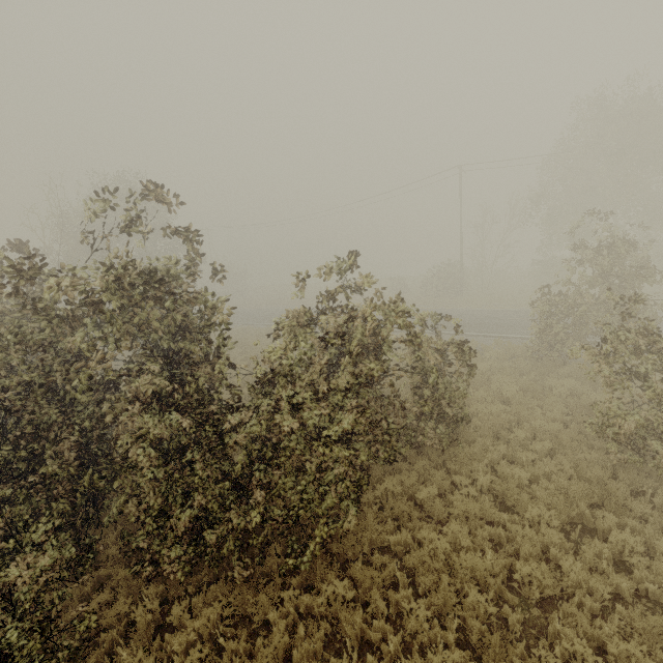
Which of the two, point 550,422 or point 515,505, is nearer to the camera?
point 515,505

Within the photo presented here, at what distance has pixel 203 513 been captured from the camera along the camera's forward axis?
6.14 metres

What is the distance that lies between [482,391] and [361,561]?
7.78 meters

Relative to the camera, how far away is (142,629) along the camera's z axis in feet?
18.4

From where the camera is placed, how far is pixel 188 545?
6312mm

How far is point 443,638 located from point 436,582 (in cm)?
95

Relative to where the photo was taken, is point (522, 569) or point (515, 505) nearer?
point (522, 569)

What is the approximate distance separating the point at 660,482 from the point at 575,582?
3.83 metres

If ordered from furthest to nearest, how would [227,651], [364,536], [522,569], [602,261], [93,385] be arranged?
1. [602,261]
2. [93,385]
3. [364,536]
4. [522,569]
5. [227,651]

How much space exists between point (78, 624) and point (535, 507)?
8.30 metres

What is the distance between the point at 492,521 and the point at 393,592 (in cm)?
293

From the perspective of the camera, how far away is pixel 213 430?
633 centimetres

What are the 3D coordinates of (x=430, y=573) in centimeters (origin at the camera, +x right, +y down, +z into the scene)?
(169, 413, 566)

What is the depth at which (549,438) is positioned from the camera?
9.57m

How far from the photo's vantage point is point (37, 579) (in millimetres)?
4465

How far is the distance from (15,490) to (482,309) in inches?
1076

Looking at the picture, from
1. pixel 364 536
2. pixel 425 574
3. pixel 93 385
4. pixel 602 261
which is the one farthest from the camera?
pixel 602 261

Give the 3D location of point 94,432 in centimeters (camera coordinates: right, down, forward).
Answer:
(-510, 217, 714)

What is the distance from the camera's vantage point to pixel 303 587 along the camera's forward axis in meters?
6.37

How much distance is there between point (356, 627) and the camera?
5297mm

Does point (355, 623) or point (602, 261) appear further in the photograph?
point (602, 261)

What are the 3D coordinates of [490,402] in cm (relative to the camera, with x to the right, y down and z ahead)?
(577, 258, 1203)
